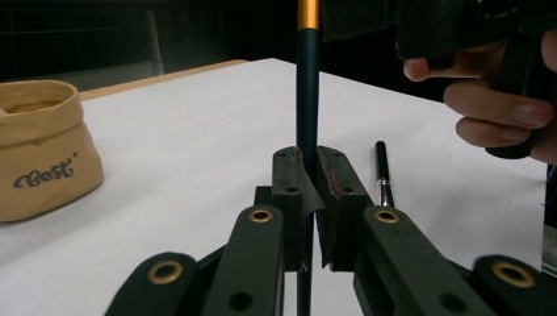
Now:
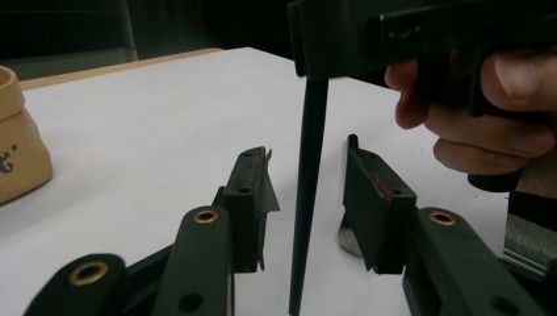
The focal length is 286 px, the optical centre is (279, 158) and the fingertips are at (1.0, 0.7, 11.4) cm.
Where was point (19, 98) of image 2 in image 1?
[79, 110]
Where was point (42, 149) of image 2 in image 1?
[96, 156]
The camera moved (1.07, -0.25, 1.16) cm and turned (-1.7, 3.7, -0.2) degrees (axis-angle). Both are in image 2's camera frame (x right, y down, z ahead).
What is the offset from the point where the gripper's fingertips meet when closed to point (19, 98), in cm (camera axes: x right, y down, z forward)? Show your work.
In image 1: (79, 110)
Lens distortion: small
Corrected for the turn = (79, 110) rotated by (1.7, -3.7, 0.2) degrees = (49, 98)
Disparity in x = 49 − 19 = 30 px
Pixels from centre = 49 − 279 = -230 px
Depth = (focal length × move right − pixels from centre × move ahead) ÷ disparity = (286 × 1.07 − (-230) × 1.16) ÷ 30 = (306.02 − (-266.8)) ÷ 30 = 572.82 ÷ 30 = 19.1 cm
Right of the camera ≈ -17.5 cm
Down from the camera ≈ -4.1 cm
Offset = (right, down, depth) − fingertips = (-17.5, -4.1, 19.1) − (1.0, 0.7, 11.4) = (-18.5, -4.8, 7.7) cm
Between the fingers? no
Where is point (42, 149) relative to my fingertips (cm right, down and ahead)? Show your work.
In image 1: (96, 156)
Lens distortion: small
Corrected for the turn = (96, 156) rotated by (1.7, -3.7, 0.2) degrees = (69, 147)
Disparity in x = 69 − 42 = 27 px
Pixels from centre = 69 − 279 = -210 px
Depth = (focal length × move right − pixels from centre × move ahead) ÷ disparity = (286 × 1.07 − (-210) × 1.16) ÷ 27 = (306.02 − (-243.6)) ÷ 27 = 549.62 ÷ 27 = 20.4 cm
Right of the camera ≈ -17.1 cm
Down from the camera ≈ -0.7 cm
Offset = (right, down, depth) − fingertips = (-17.1, -0.7, 20.4) − (1.0, 0.7, 11.4) = (-18.1, -1.4, 9.0) cm
Between the fingers? no
